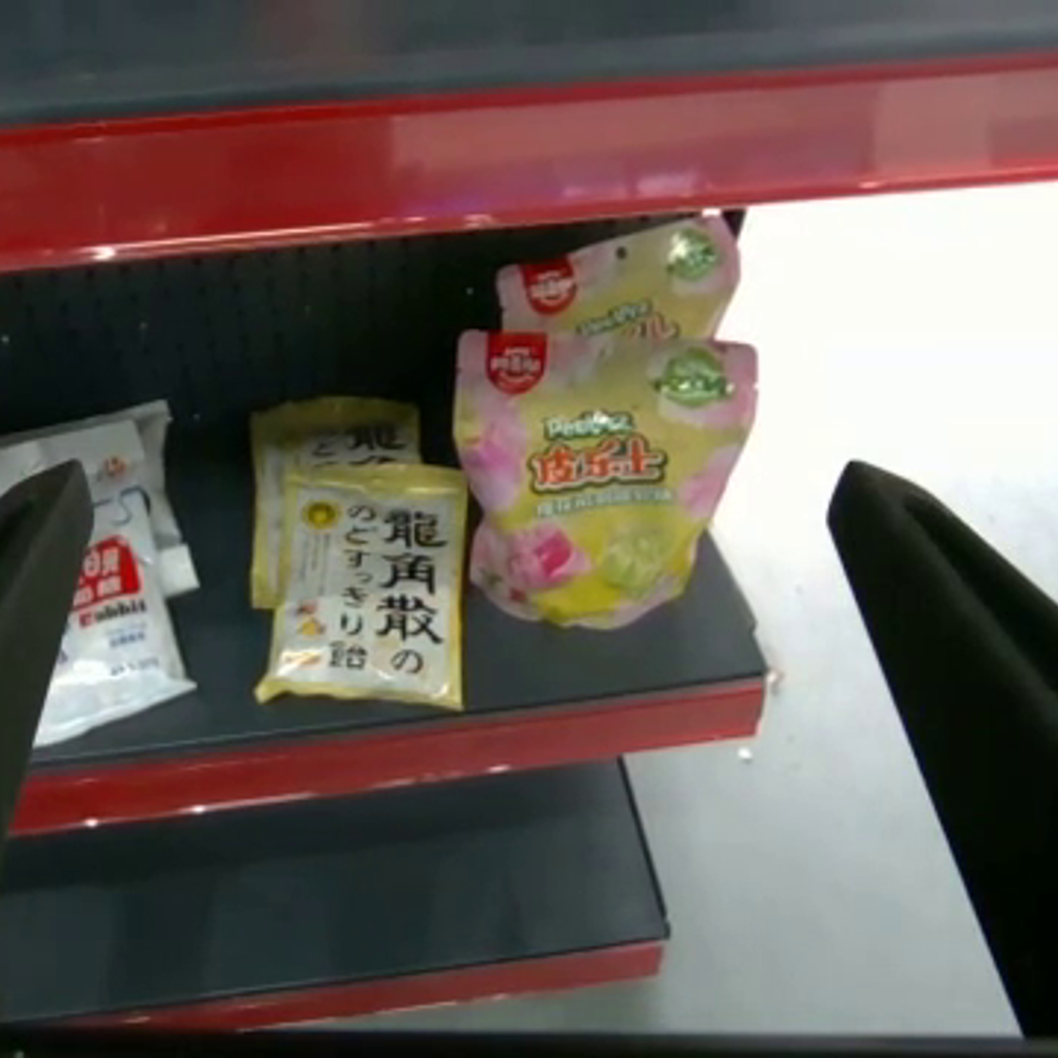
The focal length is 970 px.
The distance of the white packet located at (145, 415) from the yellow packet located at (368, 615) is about two hundred fifty-two millimetres.
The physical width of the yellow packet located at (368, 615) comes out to one hundred eighteen millimetres.
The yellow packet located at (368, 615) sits six hundred forty millimetres from the camera.
